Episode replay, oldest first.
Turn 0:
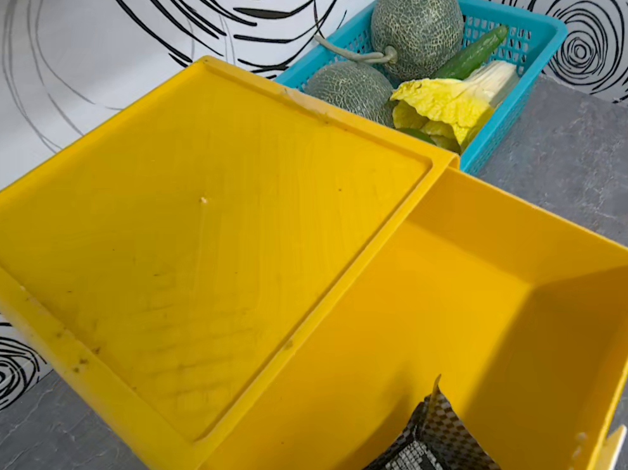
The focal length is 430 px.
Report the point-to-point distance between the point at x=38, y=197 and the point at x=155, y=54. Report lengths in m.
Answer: 0.243 m.
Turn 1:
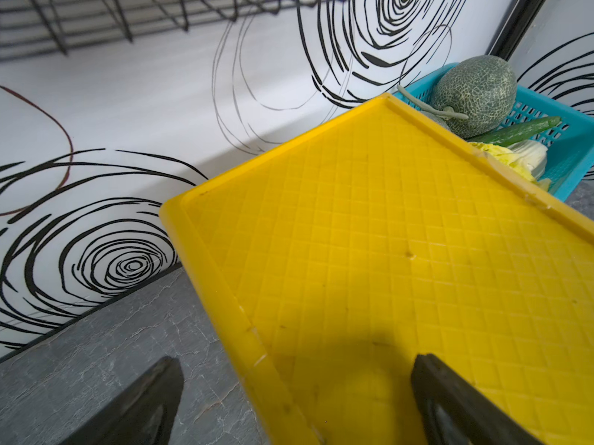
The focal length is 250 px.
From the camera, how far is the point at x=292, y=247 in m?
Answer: 0.125 m.
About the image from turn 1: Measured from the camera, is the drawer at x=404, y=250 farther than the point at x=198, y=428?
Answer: No.
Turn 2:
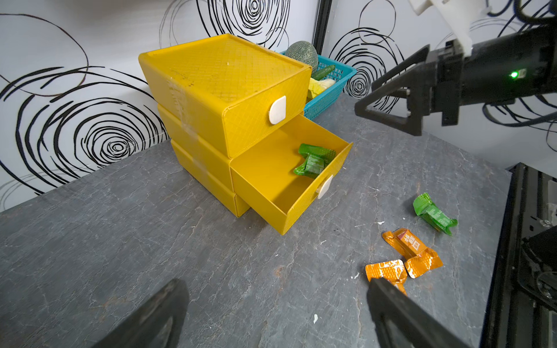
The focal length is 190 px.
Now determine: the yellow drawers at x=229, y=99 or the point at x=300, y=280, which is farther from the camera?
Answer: The point at x=300, y=280.
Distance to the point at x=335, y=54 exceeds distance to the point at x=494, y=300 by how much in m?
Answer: 0.447 m.
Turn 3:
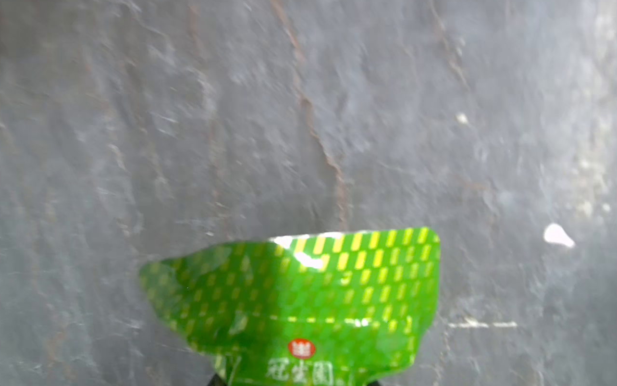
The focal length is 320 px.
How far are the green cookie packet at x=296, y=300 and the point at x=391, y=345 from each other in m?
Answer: 0.025 m.
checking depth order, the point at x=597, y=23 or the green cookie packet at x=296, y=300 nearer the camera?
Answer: The green cookie packet at x=296, y=300.
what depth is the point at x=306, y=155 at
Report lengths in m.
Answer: 0.147 m.
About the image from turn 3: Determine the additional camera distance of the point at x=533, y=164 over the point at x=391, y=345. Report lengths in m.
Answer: 0.051 m.
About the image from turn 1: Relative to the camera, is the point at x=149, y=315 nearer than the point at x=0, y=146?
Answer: No.
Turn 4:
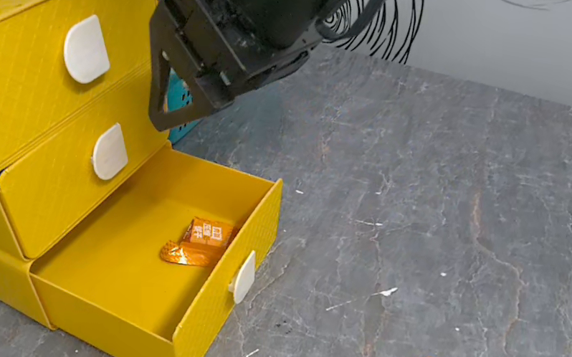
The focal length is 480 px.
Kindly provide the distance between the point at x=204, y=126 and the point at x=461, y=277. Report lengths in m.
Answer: 0.349 m.
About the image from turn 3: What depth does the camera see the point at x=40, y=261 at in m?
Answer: 0.197 m.
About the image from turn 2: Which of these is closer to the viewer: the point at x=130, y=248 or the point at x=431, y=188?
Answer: The point at x=130, y=248.
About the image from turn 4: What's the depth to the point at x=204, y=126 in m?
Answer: 0.631 m.
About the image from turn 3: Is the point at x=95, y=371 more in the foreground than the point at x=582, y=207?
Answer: No.
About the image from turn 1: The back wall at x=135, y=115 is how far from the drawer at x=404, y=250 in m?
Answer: 0.264 m.
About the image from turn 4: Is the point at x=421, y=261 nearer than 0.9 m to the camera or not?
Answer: Yes.
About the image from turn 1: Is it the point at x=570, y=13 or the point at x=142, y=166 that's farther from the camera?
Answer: The point at x=570, y=13.
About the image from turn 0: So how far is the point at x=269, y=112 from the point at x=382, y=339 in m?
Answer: 0.148 m.
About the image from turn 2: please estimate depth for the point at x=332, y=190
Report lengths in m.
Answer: 0.448 m.
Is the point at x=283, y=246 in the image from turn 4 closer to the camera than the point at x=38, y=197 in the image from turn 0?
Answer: No.
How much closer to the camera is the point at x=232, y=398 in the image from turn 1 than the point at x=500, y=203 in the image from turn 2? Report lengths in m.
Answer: 0.182 m.
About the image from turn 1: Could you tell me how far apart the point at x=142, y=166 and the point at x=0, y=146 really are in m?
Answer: 0.102 m.
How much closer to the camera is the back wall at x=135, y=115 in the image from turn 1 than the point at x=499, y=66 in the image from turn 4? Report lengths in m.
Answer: 0.544 m.
